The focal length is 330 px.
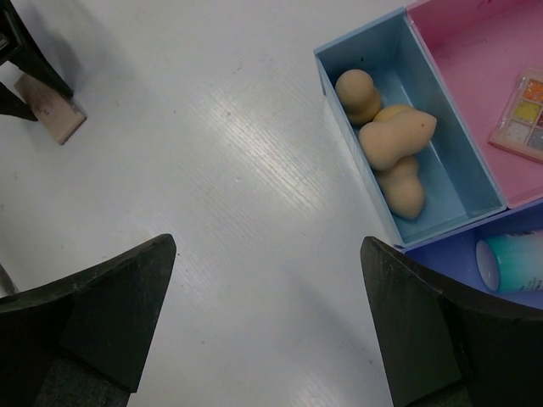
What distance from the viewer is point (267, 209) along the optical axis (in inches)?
13.08

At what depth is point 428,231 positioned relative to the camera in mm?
288

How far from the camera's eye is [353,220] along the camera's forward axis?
0.31 m

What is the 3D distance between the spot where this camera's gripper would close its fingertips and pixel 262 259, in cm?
18.3

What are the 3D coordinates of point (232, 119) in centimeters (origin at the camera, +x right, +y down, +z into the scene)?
(-4.9, -8.6, 35.1)

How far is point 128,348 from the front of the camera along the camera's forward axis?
107 millimetres

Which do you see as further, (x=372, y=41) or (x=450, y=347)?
(x=372, y=41)

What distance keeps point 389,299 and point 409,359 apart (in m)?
0.02

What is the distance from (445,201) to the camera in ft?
0.96

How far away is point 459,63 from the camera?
0.30 m

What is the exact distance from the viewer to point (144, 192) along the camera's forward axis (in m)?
0.36

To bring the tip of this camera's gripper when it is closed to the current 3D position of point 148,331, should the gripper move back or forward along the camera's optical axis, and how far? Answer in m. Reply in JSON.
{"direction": "back", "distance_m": 0.026}

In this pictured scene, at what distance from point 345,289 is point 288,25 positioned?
0.905ft

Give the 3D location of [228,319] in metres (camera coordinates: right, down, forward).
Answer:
(-0.050, 0.117, 0.329)

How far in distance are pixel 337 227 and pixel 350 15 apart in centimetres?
21.5

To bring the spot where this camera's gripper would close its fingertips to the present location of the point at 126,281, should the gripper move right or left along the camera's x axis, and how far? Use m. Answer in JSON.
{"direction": "left", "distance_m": 0.043}

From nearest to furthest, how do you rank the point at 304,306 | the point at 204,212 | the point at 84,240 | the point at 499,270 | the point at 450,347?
the point at 450,347 → the point at 499,270 → the point at 304,306 → the point at 204,212 → the point at 84,240

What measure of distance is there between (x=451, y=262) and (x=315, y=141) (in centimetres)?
16.6

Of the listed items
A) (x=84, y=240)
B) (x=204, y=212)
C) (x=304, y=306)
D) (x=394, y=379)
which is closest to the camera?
(x=394, y=379)

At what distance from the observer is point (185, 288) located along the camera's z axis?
342mm

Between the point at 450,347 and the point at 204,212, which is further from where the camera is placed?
the point at 204,212

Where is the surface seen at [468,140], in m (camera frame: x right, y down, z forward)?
(0.134, -0.043, 0.234)

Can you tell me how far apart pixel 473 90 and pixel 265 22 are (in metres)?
0.22

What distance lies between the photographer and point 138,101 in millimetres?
378

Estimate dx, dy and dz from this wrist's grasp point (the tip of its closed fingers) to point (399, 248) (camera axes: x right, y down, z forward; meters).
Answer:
(0.094, 0.016, 0.095)

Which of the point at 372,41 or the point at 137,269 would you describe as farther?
the point at 372,41

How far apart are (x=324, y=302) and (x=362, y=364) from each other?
63 mm
